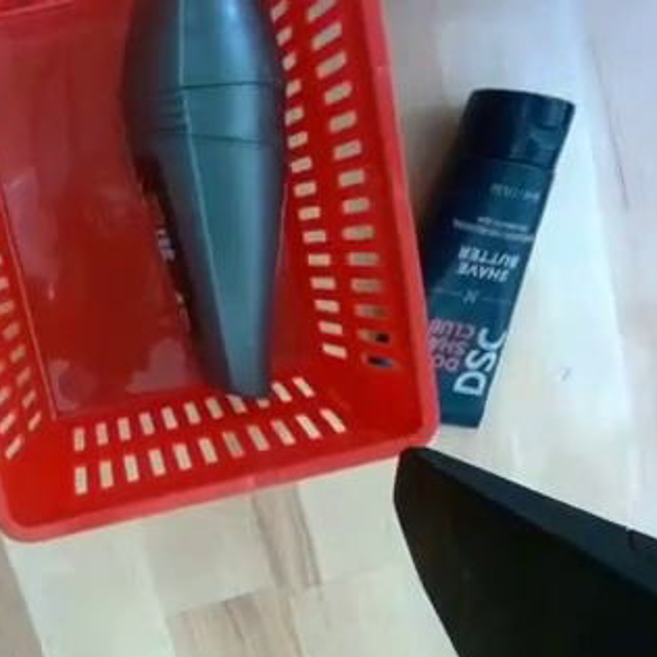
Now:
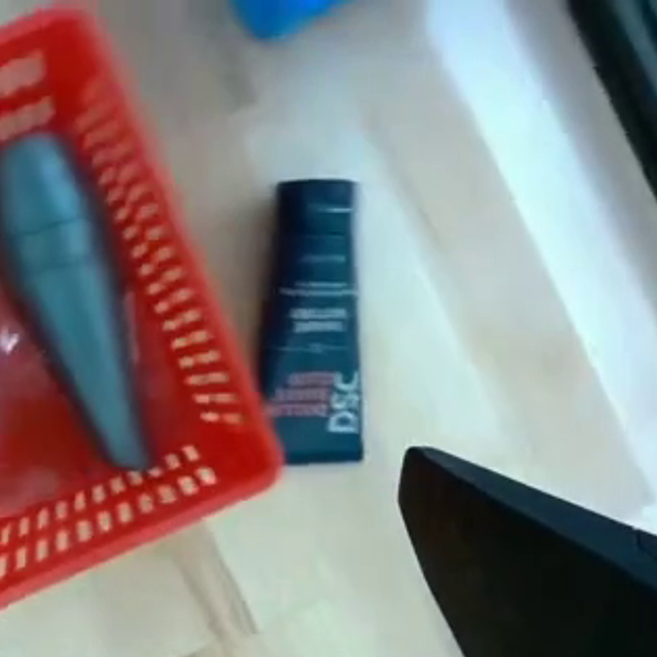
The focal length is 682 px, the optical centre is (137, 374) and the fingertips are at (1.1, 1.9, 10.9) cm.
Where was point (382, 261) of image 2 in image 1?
[559, 209]
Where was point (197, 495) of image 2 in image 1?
[320, 442]
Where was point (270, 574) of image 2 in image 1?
[345, 527]
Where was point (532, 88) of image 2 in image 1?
out of view
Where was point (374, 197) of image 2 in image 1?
[571, 130]
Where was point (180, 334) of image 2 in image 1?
[328, 250]
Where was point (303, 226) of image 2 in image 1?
[504, 148]
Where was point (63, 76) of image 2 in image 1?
out of view
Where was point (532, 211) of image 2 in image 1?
out of view
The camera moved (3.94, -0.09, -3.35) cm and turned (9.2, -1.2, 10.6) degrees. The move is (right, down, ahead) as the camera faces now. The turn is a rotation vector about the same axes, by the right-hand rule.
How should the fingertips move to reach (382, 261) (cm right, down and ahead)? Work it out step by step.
Same point in image 1: (559, 209)
Lens distortion: small
Without the rotation = (559, 209) rotated by (-9.2, 1.2, -10.6) degrees = (537, 246)
Shift in x = 537 − 382 = 155 px
Pixels from centre = 537 − 137 = 400 px
Depth = (focal length × move right − pixels from centre × move ahead) ÷ shift = (682 × 3.94 − 400 × (-3.35)) ÷ 155 = (2687.08 − (-1340)) ÷ 155 = 4027.08 ÷ 155 = 26.0 cm
Right of the camera = (x − centre x) × depth ÷ focal length = (382 − 137) × 26.0 ÷ 682 = 9.3 cm
Down from the camera = (y − centre y) × depth ÷ focal length = (261 − 374) × 26.0 ÷ 682 = -4.3 cm
From the fingertips = (right, down, depth) − fingertips = (9.3, -4.3, 26.0) − (1.1, 1.9, 10.9) = (8.2, -6.2, 15.1) cm
Between the fingers? no
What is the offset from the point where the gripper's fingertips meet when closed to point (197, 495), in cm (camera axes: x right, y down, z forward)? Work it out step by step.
Same point in image 1: (320, 442)
Lens distortion: small
Without the rotation = (320, 442) rotated by (-9.2, 1.2, -10.6) degrees = (360, 518)
Shift in x = 360 − 197 = 163 px
Pixels from centre = 360 − 137 = 223 px
Depth = (focal length × move right − pixels from centre × move ahead) ÷ shift = (682 × 3.94 − 223 × (-3.35)) ÷ 163 = (2687.08 − (-747.05)) ÷ 163 = 3434.13 ÷ 163 = 21.1 cm
Right of the camera = (x − centre x) × depth ÷ focal length = (197 − 137) × 21.1 ÷ 682 = 1.9 cm
Down from the camera = (y − centre y) × depth ÷ focal length = (495 − 374) × 21.1 ÷ 682 = 3.7 cm
From the fingertips = (right, down, depth) − fingertips = (1.9, 3.7, 21.1) − (1.1, 1.9, 10.9) = (0.8, 1.8, 10.2) cm
Between the fingers? no
